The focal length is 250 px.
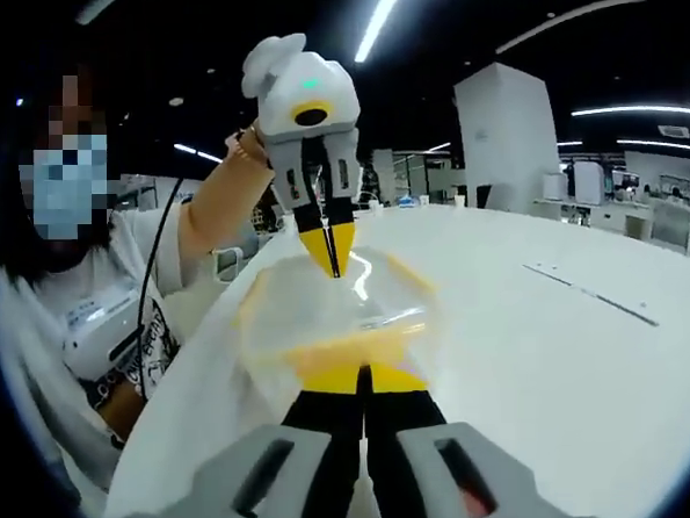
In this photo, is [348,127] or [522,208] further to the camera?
[522,208]

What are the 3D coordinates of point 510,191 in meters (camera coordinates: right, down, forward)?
(1.959, -0.818, 2.354)

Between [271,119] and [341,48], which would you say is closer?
[271,119]

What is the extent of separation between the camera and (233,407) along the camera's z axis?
0.165 meters

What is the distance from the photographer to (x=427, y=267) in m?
0.495

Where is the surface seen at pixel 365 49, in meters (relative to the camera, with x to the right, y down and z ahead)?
(0.188, -2.470, 2.097)

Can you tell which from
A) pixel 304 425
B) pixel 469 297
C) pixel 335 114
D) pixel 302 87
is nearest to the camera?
pixel 304 425

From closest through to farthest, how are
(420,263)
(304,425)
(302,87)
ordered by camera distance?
(304,425)
(302,87)
(420,263)

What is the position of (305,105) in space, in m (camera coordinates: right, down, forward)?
(-0.028, -0.101, 0.137)

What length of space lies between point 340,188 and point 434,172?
212.47 inches

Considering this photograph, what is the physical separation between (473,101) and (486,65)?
2.209 ft

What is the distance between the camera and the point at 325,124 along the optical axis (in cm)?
16.6

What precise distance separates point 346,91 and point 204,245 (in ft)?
1.065

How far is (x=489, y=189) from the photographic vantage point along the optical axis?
267.0 cm

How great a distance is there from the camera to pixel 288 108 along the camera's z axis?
5.42 inches

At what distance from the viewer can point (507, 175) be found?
2399 millimetres

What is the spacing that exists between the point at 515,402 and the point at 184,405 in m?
0.287

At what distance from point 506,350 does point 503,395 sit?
0.239 feet

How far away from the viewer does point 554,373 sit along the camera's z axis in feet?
0.509

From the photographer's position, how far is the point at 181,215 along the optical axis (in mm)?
324

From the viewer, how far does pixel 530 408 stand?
0.129 meters

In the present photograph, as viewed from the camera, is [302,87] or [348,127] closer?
[302,87]
